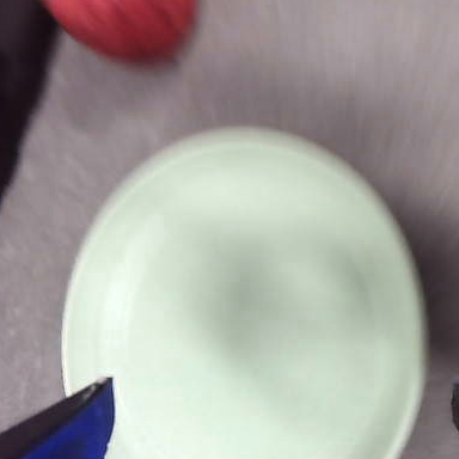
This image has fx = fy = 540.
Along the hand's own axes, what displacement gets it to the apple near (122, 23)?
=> Left: 3 in, up: 4 in and forward: 8 in
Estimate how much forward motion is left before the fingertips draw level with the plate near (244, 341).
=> 6 in
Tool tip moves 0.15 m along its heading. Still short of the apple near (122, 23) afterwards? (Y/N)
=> Y
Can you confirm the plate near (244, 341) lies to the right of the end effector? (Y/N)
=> N
